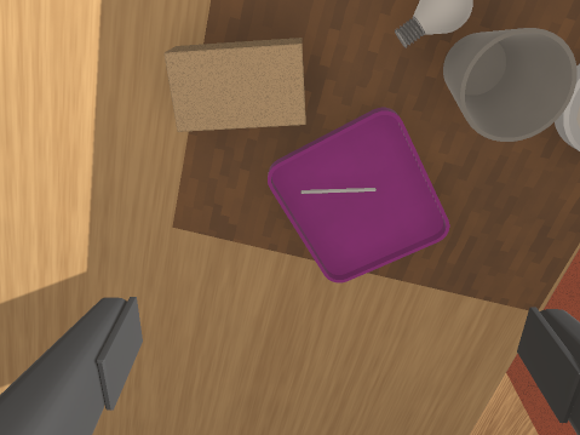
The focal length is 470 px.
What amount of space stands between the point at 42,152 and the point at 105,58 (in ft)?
0.363

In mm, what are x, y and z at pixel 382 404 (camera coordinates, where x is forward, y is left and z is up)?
(569, -110, -222)

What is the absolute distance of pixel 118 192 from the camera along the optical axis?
1.469 ft

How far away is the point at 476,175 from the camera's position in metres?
0.430

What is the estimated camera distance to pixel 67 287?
501 mm

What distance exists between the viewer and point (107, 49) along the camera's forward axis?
387mm

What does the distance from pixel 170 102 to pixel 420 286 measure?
12.07 inches

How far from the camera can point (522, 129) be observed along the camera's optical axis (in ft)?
1.091

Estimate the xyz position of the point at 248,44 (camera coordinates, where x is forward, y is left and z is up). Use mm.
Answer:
(362, 32, 135)

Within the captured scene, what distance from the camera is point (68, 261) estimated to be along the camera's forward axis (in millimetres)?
485

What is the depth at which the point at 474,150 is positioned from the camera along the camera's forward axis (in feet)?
1.377

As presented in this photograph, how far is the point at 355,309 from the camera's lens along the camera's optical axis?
506 mm

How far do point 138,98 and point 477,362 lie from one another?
454 millimetres
